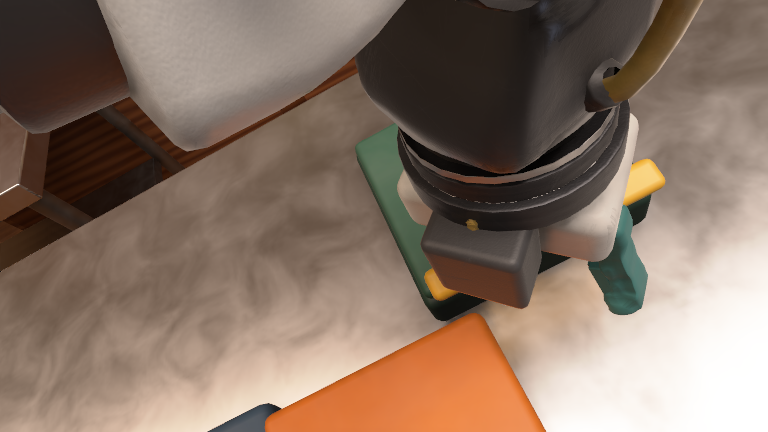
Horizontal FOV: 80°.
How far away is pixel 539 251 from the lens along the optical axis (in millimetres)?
153

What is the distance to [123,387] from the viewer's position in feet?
1.341

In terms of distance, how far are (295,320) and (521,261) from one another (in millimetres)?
289

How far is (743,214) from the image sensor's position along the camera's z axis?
313 millimetres

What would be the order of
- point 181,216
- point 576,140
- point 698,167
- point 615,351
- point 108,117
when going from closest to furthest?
point 576,140 < point 615,351 < point 698,167 < point 181,216 < point 108,117

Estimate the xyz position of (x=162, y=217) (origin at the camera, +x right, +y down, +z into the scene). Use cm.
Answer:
(-24.3, 0.2, 50.5)

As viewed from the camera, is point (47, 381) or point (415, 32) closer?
point (415, 32)

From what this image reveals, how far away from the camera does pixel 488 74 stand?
0.092 meters

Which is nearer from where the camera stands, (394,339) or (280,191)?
(394,339)

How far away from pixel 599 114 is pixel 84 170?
5.901 feet

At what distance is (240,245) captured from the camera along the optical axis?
44.7cm

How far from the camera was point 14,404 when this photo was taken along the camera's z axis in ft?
1.445

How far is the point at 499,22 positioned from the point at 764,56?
1.338 feet

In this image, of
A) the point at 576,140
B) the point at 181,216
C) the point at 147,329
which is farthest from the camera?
the point at 181,216

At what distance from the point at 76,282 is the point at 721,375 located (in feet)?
1.899

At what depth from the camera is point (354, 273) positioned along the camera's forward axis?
390 millimetres

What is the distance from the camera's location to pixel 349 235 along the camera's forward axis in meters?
0.411

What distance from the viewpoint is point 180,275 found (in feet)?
1.488

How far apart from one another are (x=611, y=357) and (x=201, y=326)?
0.332 m

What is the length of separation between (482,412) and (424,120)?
18.9 cm

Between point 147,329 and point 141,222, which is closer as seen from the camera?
point 147,329

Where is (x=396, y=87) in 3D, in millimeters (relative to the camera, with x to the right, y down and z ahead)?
(3, -32, 116)

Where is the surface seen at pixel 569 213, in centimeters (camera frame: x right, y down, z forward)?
(5.2, -0.1, 13.0)
